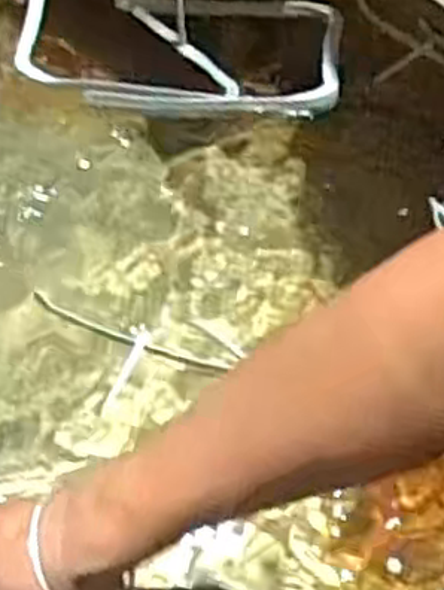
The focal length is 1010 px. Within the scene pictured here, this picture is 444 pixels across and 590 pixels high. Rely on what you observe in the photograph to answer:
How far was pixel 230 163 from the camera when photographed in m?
0.749

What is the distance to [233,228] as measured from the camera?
74.3 cm

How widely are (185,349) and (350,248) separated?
158 mm

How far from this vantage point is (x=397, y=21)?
0.827 m

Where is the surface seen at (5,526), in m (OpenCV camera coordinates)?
(-0.096, 0.102, 0.432)

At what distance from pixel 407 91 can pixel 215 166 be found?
161 millimetres

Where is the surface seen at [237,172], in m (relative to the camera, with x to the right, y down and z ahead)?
(0.011, -0.088, 0.747)

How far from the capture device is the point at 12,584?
41.7 cm

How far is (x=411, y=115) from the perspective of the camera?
2.523ft

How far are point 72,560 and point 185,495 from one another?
0.062 metres

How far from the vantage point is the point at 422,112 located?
0.771 m

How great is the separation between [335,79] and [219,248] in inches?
5.99

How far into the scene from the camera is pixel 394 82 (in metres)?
0.795

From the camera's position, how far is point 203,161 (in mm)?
753

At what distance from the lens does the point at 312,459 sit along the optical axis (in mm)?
367

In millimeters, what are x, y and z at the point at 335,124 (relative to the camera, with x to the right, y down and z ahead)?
(83, -124, 758)
